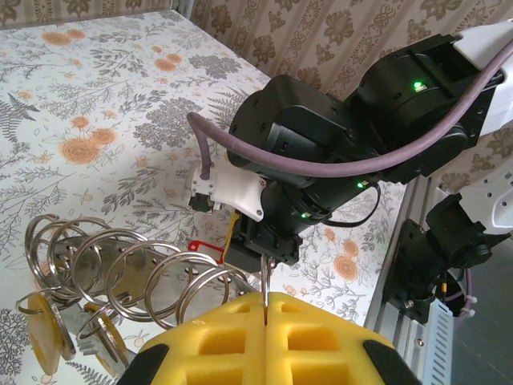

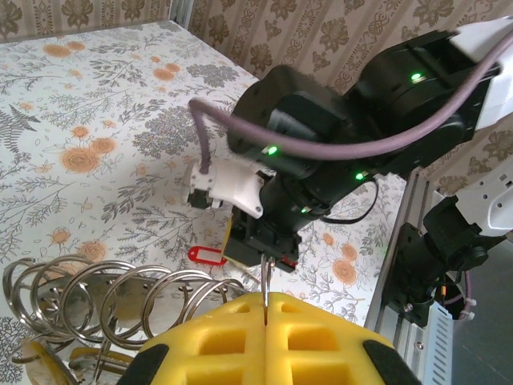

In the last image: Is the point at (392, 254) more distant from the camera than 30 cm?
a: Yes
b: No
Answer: a
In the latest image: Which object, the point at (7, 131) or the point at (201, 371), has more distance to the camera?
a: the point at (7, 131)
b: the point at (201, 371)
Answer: a
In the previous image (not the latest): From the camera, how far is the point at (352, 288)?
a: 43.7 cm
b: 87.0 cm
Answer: a
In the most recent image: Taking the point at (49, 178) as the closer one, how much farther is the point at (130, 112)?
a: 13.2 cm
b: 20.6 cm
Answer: a
